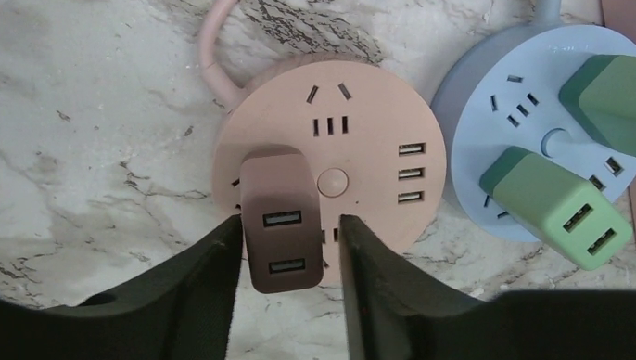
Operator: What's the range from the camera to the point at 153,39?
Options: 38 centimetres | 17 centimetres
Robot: 17 centimetres
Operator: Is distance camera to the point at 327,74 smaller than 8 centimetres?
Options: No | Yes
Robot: No
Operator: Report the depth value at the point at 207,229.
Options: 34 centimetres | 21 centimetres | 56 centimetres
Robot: 21 centimetres
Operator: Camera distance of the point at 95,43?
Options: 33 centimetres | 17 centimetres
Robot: 17 centimetres
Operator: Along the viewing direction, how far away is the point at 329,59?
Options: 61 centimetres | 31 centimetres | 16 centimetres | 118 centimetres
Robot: 16 centimetres
